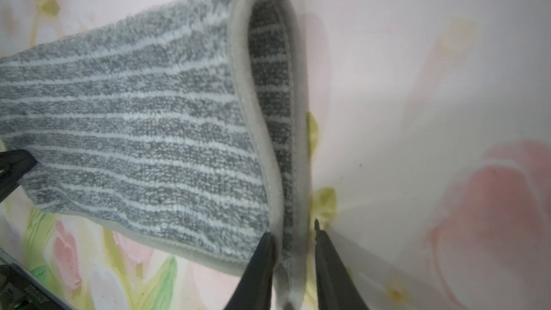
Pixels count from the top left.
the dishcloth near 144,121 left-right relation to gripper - Left.
